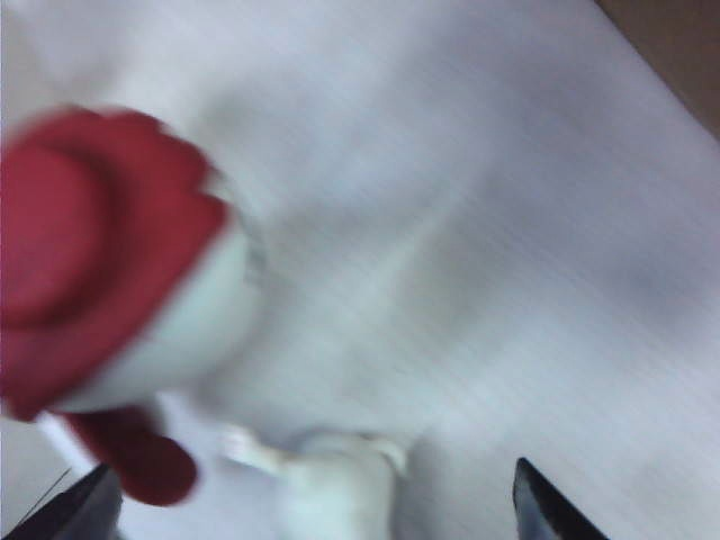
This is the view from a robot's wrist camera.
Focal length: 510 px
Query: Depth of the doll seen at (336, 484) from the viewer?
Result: 13.9 cm
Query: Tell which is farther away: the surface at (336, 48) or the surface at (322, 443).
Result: the surface at (336, 48)
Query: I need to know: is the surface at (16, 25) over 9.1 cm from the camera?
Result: yep
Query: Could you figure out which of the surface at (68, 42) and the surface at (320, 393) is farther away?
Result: the surface at (68, 42)
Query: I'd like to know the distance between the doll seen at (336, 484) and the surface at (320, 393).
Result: 2.5 cm
